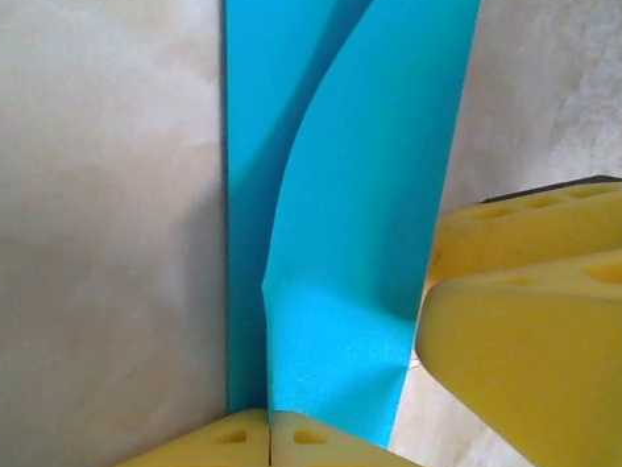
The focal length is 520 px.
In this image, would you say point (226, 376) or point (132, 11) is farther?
point (226, 376)

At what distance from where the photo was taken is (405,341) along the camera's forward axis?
112mm

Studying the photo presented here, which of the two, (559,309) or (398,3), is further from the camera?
(398,3)

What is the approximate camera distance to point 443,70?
10.6 cm

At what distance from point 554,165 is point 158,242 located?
195 millimetres

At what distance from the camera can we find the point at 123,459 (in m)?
0.07

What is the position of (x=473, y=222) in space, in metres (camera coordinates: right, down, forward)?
(0.038, -0.003, 0.126)

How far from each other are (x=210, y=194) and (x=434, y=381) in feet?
0.34

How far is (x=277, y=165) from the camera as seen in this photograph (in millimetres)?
87

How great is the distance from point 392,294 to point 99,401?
61 millimetres

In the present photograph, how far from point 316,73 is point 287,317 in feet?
0.14

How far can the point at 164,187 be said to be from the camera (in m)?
0.07

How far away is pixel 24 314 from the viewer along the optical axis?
2.35 inches

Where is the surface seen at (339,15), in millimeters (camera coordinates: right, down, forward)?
(5, -38, 93)

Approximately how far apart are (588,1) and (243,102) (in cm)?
21.1

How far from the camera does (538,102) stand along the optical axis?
197 millimetres

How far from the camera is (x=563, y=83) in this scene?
21.8cm

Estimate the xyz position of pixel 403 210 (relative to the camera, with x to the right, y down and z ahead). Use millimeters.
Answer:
(18, -5, 106)

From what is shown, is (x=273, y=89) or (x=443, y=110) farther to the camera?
(x=443, y=110)

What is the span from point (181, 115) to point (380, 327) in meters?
0.06

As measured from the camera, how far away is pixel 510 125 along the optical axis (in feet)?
0.58
